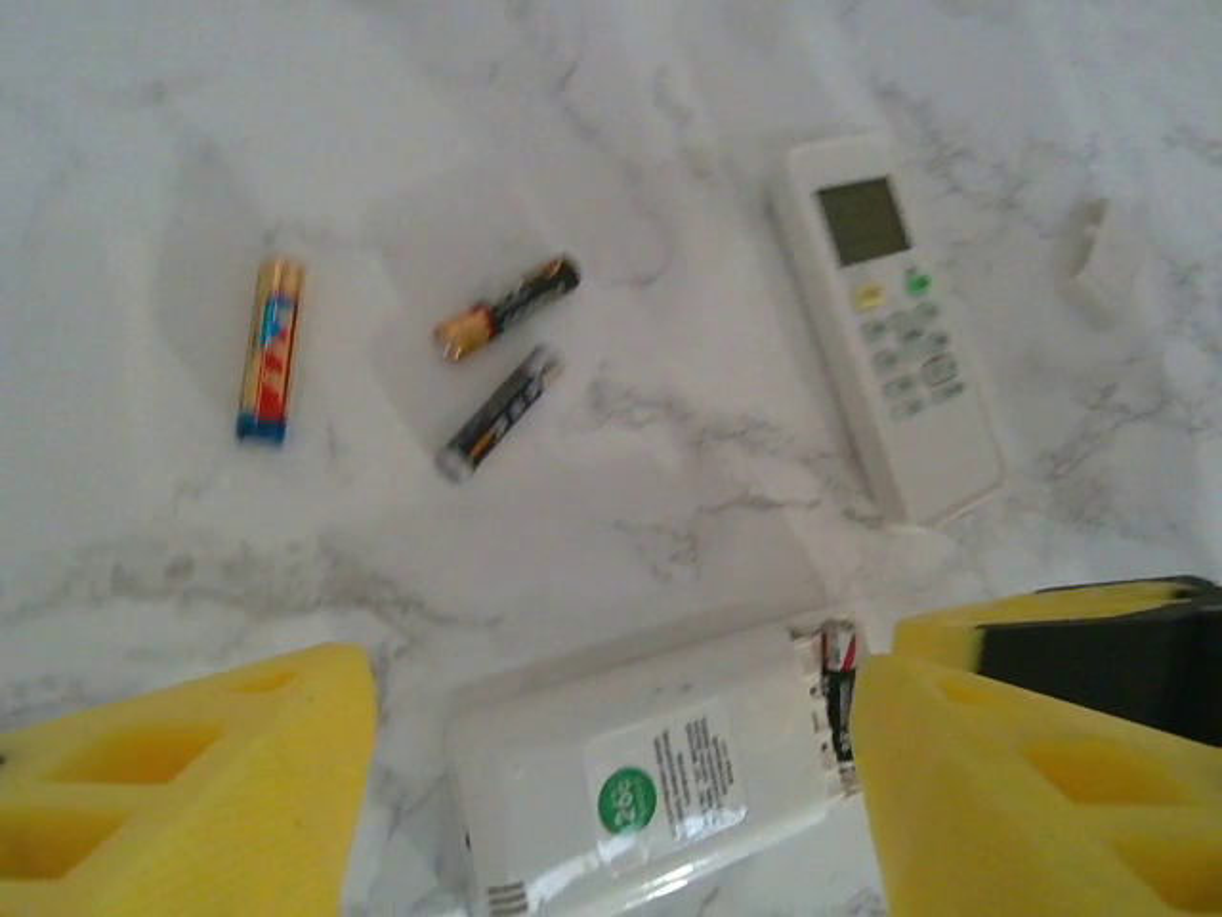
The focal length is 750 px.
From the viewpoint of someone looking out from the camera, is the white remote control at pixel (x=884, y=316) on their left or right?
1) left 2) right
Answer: 2
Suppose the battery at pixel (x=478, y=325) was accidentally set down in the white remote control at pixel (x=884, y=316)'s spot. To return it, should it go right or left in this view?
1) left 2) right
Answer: 1
